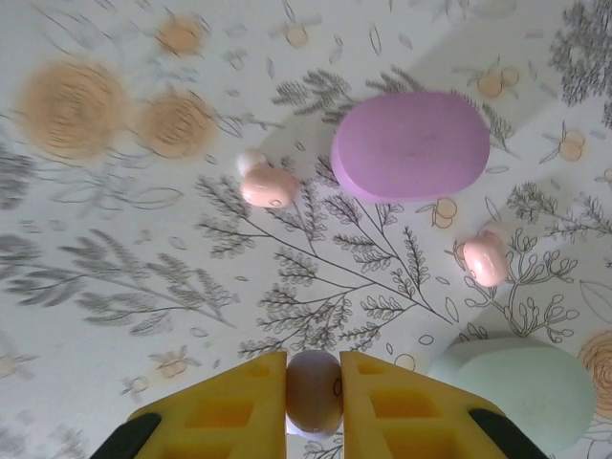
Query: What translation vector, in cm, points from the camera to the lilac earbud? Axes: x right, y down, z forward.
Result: (0.1, 3.9, 8.4)
